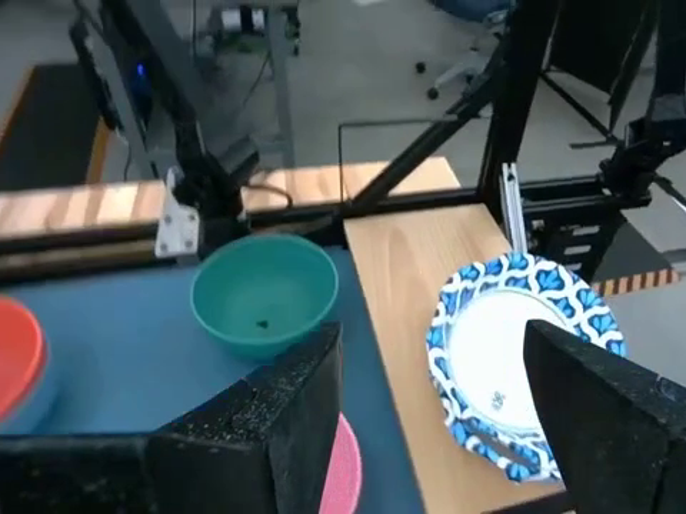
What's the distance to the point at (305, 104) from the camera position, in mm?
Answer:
2355 mm.
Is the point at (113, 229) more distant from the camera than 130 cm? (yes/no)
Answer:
No.
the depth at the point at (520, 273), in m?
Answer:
0.425 m.
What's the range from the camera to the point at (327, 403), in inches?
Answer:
3.5 in.
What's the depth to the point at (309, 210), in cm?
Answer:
65.6 cm.
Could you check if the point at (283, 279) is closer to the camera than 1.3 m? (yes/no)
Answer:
Yes.
